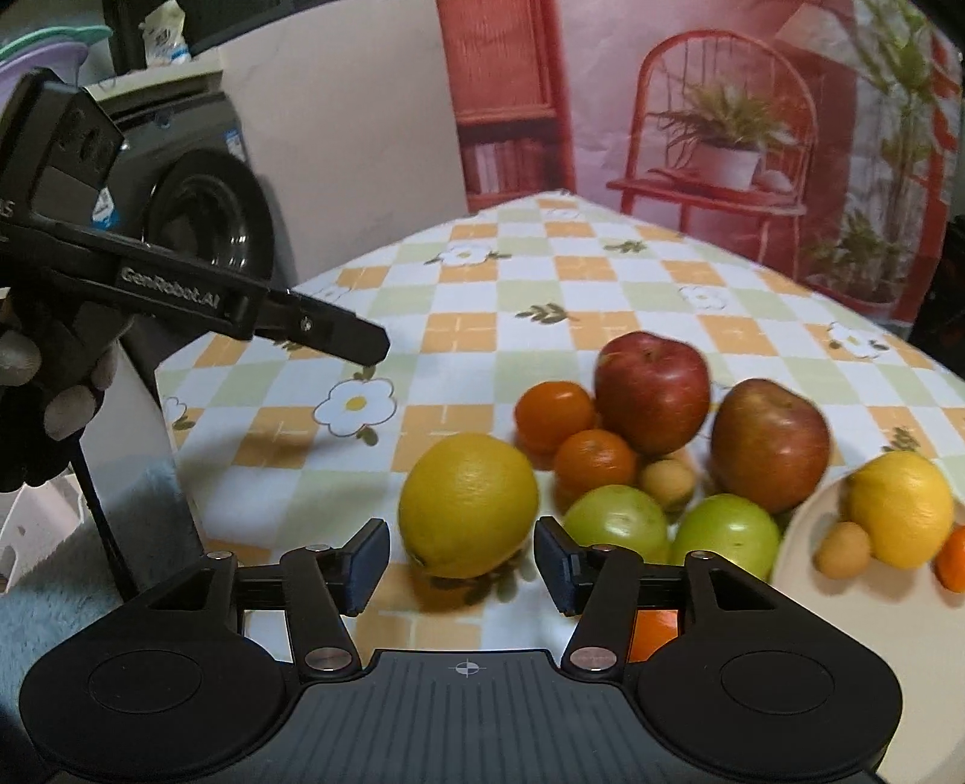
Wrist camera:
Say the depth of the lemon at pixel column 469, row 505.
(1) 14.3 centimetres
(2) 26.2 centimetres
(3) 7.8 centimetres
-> (1) 14.3 centimetres
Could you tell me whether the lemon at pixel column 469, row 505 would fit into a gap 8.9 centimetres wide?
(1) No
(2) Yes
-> (2) Yes
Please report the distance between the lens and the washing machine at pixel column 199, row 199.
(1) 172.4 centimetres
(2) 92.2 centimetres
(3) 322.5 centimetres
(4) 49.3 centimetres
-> (2) 92.2 centimetres
